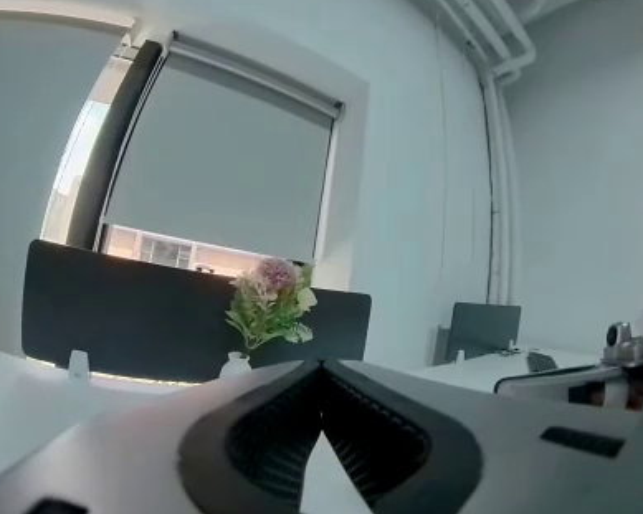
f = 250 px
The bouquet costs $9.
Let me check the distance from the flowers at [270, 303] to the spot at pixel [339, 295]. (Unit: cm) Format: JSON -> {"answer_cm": 25.5}
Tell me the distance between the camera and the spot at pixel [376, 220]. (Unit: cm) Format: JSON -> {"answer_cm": 79.9}
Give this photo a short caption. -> Gripper facing a desk bouquet
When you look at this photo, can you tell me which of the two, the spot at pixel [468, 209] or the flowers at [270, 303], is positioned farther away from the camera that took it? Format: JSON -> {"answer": "spot at pixel [468, 209]"}
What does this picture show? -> A gripper's view of a white room with a vase of flowers in front of a dark desk divider and a window with its blind mostly lowered.
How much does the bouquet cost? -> The bouquet costs $9.
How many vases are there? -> One vase
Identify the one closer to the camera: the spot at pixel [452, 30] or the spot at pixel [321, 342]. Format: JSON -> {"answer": "spot at pixel [321, 342]"}
